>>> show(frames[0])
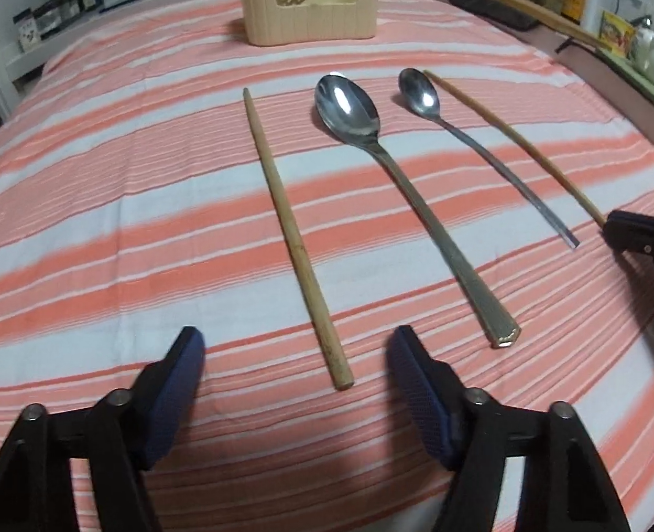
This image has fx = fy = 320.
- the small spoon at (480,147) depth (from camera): 19.8 cm
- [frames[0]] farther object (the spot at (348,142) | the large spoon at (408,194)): the spot at (348,142)
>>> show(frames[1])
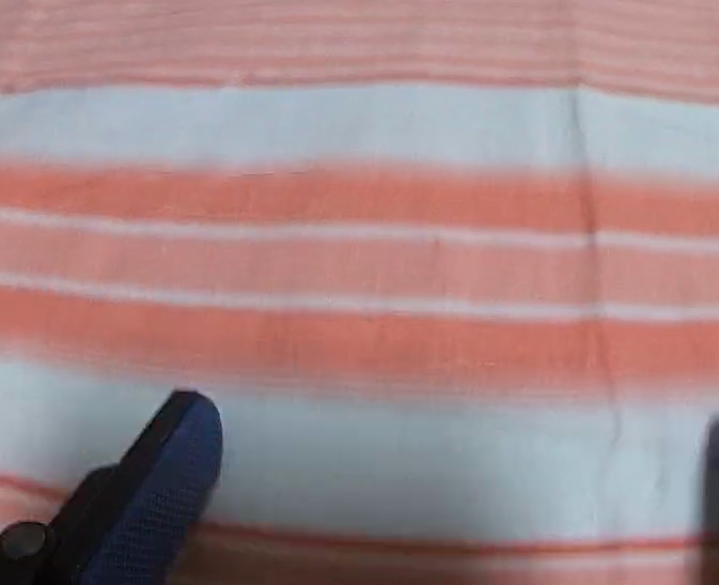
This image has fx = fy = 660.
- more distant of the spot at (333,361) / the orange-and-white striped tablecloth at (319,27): the orange-and-white striped tablecloth at (319,27)
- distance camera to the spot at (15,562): 7.4 cm
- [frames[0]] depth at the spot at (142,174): 17.8 cm
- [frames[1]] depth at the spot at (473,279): 13.1 cm
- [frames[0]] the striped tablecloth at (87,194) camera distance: 16.9 cm
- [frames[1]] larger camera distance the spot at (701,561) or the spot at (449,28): the spot at (449,28)
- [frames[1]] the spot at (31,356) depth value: 13.3 cm
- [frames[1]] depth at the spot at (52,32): 18.8 cm
